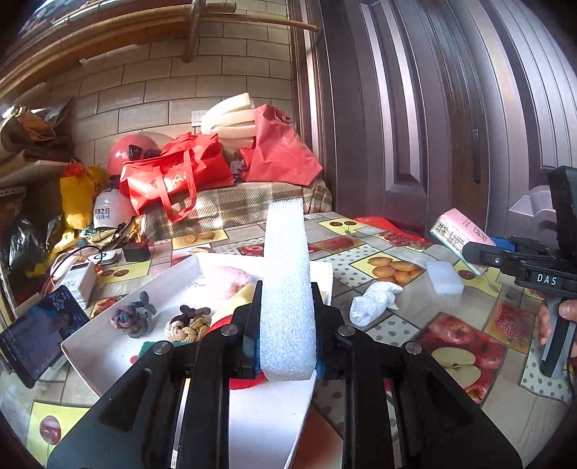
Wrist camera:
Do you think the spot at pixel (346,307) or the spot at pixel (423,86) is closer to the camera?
spot at pixel (346,307)
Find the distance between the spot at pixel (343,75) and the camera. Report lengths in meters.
0.798
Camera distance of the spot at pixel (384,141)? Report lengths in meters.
0.825
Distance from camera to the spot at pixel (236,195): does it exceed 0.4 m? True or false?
True
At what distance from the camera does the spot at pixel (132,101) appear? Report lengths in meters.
0.762
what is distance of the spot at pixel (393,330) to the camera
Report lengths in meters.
0.229
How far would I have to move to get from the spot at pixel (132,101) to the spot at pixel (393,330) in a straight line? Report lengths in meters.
1.306
